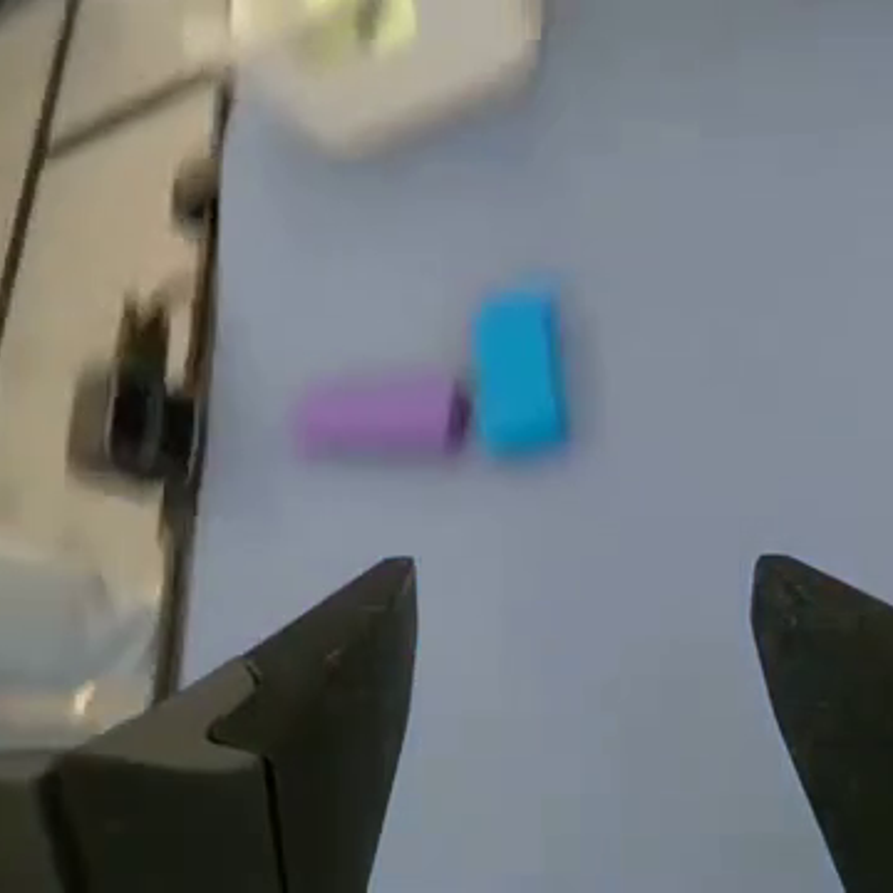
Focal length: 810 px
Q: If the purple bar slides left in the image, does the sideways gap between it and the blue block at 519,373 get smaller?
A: no
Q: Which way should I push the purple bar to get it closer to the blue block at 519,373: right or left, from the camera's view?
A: right
